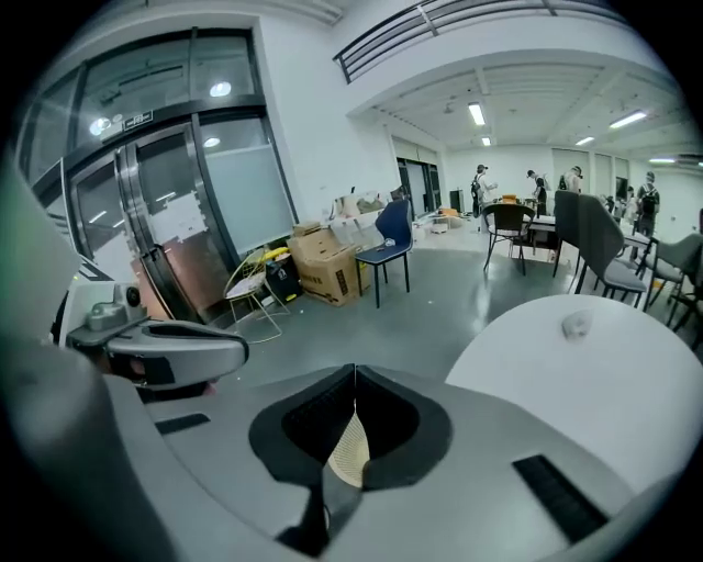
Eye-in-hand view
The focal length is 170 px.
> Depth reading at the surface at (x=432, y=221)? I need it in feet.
14.6 feet
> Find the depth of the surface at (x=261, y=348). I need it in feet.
4.2 feet
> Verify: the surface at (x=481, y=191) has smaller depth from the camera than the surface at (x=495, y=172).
Yes
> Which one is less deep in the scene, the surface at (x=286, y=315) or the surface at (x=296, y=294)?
The surface at (x=286, y=315)
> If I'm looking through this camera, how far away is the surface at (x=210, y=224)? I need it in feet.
4.7 feet
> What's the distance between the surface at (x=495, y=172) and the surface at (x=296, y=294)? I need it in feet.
21.0 feet
